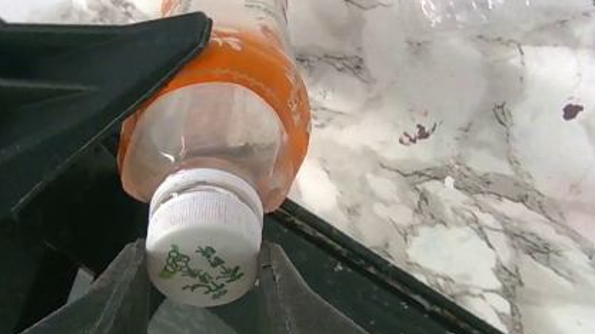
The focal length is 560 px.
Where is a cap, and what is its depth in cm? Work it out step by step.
Pixel: (203, 240)
Edges: (197, 306), (210, 171)
Apparent size = sqrt((210 - 197)^2 + (306 - 171)^2) = 136 px
Real size: about 3.5 cm
Depth = focal length * real size / apparent size = 560 * 3.5 / 136 = 14.4 cm
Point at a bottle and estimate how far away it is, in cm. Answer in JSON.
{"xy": [213, 152], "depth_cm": 15.7}
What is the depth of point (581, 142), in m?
0.287
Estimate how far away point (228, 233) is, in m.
0.136
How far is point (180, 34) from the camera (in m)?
0.164
